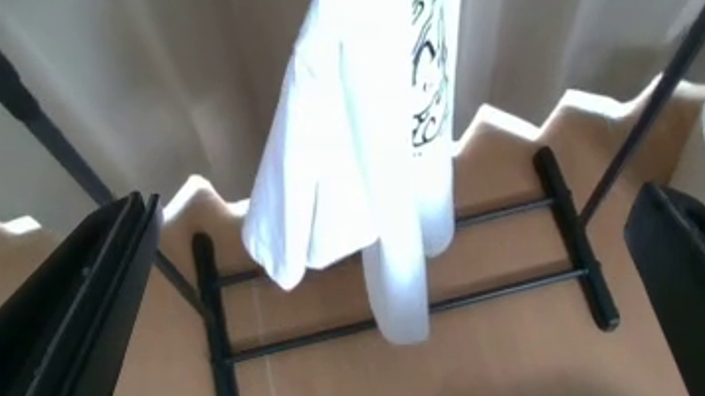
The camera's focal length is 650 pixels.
Estimate the camera's range to the surface at (583, 80). Use cm. Tell me briefly. Roughly 140 centimetres from the viewpoint.
The surface at (121, 101) vs the surface at (565, 185), which is nearer the lens? Answer in a sentence. That would be the surface at (121, 101).
What depth does the camera see the surface at (96, 44) at? Use cm. Tell me briefly. Maybe 95 centimetres.
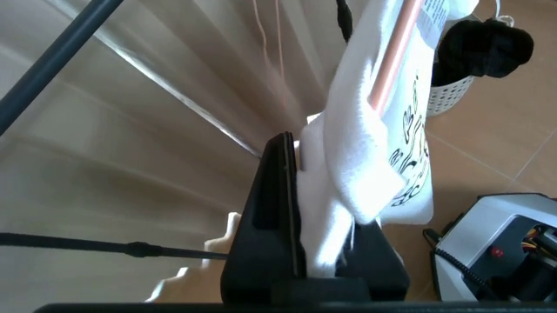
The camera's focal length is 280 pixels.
Estimate the camera's range to the surface at (269, 92). Use cm. Tell me briefly. Roughly 105 centimetres from the viewpoint.
The surface at (482, 87) vs the surface at (248, 131), which is nearer the lens? Answer in a sentence. That would be the surface at (248, 131).
What depth does the camera see the surface at (157, 266) at? Use cm. Tell me briefly. Maybe 130 centimetres.
